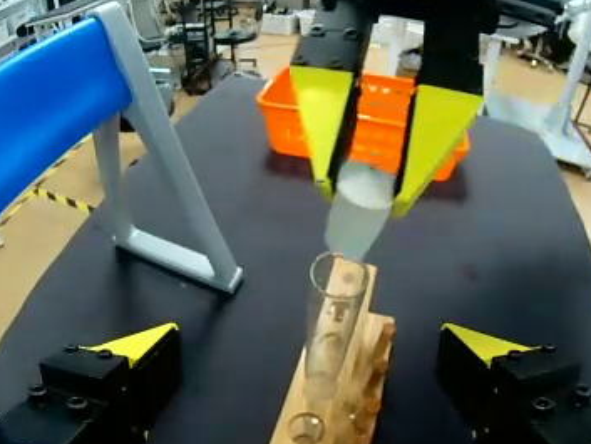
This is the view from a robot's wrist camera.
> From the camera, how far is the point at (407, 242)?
Its depth is about 0.401 metres.
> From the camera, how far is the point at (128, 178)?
Its depth is about 0.479 metres.
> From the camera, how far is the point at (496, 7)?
Its depth is about 0.110 metres.
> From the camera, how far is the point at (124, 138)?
Its depth is about 1.989 metres.
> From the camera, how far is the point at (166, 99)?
Its depth is about 1.482 metres.
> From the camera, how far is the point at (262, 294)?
Its depth is about 0.353 metres.
